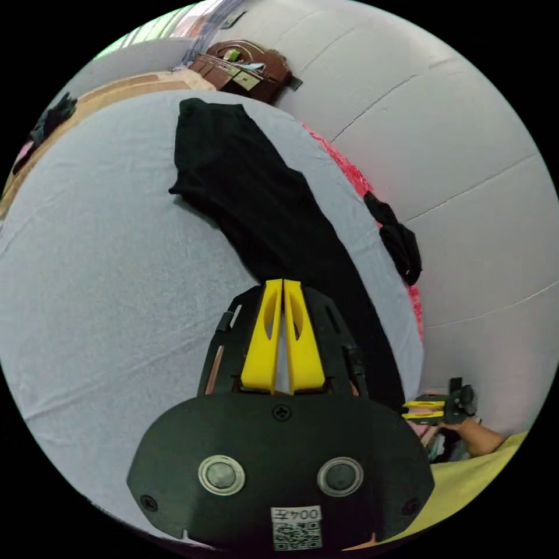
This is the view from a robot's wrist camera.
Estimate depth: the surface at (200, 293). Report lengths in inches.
7in.
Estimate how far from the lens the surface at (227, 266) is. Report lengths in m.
0.20m.
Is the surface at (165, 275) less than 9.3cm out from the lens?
No.
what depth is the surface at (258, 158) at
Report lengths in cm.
28cm.
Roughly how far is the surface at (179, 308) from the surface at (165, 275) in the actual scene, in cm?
4cm.
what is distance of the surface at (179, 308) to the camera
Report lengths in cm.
15cm.
